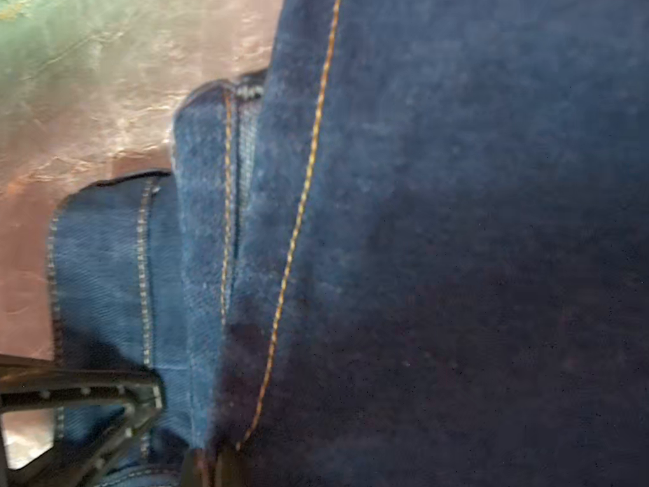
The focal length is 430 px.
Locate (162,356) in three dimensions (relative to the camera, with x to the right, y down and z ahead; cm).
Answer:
(-6.1, 4.0, 15.3)

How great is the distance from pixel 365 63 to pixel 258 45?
3.49 inches

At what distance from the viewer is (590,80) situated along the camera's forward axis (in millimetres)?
127

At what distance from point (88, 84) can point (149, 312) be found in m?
0.123

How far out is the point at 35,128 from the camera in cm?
19.6

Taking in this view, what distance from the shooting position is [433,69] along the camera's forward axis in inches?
4.71

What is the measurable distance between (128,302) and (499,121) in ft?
0.413

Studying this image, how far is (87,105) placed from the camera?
19.3cm

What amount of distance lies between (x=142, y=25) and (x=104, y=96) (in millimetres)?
38

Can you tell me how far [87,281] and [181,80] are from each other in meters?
0.098

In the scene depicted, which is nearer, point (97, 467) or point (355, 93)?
point (355, 93)

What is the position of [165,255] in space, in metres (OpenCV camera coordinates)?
(-0.058, 0.004, 0.147)

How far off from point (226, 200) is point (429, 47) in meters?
0.067

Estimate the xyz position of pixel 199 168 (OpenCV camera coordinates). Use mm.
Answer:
(-41, -23, 134)

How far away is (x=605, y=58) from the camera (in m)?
0.130

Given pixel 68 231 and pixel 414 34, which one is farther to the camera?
pixel 68 231

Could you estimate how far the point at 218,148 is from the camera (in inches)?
5.12

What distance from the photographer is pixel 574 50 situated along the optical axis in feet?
0.424

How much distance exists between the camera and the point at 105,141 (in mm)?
191

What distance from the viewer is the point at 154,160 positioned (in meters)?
0.187
